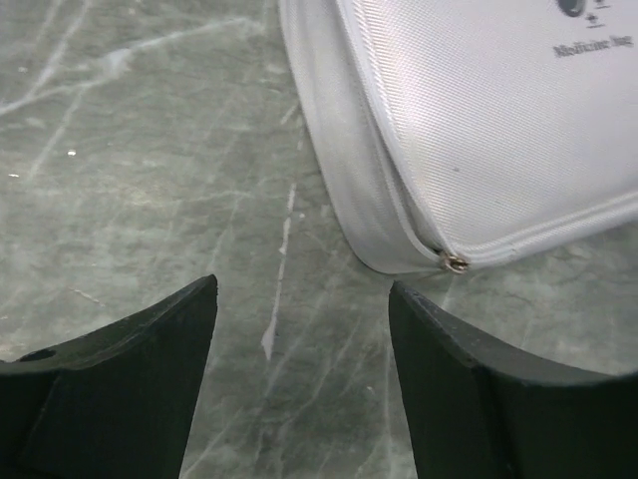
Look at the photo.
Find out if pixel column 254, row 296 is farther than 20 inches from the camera No.
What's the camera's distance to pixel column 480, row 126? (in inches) 7.0 inches from the camera.
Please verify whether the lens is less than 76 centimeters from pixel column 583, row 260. Yes.
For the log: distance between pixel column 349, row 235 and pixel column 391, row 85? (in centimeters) Around 10.2 centimeters, point to point.
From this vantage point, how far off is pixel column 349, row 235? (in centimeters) I'd estimate 24.8 centimeters.
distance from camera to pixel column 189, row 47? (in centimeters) 23.4 centimeters.
